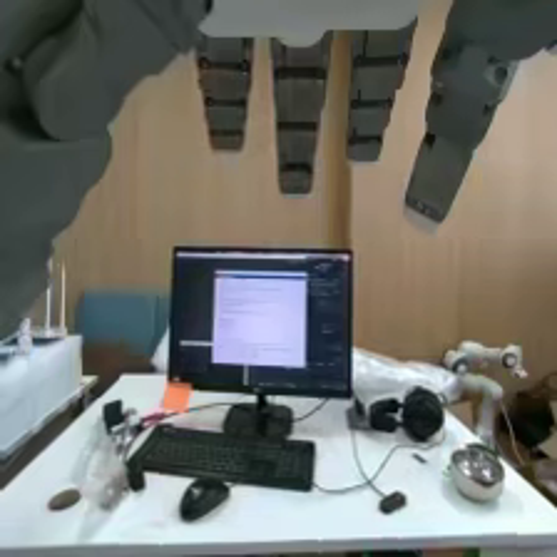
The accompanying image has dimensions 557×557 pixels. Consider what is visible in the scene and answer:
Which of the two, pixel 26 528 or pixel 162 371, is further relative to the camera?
pixel 162 371

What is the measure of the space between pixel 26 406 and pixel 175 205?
1.932 meters

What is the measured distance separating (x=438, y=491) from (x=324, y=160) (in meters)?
2.250

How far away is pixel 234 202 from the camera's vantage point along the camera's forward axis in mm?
2735

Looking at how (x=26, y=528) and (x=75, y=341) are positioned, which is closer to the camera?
(x=26, y=528)

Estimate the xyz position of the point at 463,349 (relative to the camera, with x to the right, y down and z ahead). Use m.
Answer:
(1.339, 0.401, 2.497)

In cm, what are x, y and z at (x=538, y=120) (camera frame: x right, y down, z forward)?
(212.0, -97.7, 279.6)

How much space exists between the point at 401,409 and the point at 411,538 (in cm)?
43.6

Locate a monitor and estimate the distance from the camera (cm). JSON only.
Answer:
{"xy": [262, 324], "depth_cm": 101.4}

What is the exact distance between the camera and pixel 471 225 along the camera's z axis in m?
2.751

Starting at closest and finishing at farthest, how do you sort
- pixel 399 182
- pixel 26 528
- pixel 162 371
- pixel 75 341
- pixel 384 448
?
pixel 26 528 < pixel 384 448 < pixel 75 341 < pixel 162 371 < pixel 399 182

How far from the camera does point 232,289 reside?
102.6 centimetres

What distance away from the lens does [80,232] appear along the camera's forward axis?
2.665 metres

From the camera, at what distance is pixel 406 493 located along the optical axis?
0.769 metres

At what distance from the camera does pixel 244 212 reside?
2.744m

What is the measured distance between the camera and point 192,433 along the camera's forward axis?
0.928 meters

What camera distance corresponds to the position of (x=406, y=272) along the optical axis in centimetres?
264.4

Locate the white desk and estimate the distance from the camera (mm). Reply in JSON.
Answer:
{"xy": [361, 515], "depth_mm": 701}

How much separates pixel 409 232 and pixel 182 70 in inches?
79.01
